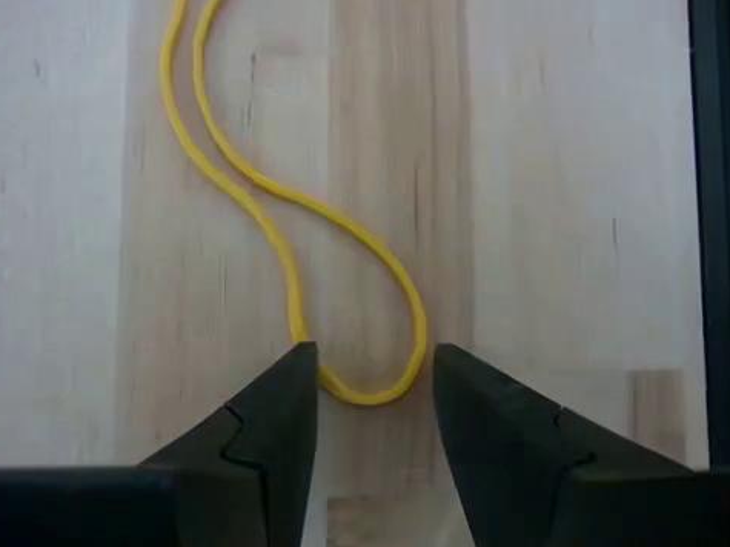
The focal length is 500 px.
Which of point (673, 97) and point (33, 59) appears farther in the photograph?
point (673, 97)

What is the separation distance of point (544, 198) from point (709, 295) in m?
0.047

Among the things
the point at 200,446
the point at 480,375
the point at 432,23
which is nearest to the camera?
the point at 200,446

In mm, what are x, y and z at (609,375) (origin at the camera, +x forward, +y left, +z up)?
(115, -55, -23)

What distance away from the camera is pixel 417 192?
0.349 ft

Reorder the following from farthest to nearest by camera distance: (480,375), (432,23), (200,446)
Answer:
(432,23)
(480,375)
(200,446)

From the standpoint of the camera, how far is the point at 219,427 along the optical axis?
6.6 centimetres

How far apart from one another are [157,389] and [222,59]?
2.62 inches

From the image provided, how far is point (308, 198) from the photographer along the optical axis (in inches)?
3.93

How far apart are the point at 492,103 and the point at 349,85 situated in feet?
0.105

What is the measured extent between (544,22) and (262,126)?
69mm

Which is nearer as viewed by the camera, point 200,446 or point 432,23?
point 200,446

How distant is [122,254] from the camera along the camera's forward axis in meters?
0.092

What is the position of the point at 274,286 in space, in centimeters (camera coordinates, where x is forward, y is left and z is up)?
(9.9, 1.8, -0.3)

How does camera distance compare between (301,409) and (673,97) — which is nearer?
(301,409)

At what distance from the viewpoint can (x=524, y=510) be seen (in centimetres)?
6.8

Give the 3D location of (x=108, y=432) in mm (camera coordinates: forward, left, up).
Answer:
(90, 49, -30)

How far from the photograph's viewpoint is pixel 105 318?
0.091 m

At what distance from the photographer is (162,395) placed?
93mm

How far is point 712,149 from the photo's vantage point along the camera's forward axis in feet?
0.404

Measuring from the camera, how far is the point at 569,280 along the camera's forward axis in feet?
0.373

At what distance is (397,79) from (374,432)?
0.243ft

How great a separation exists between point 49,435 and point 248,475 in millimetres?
58
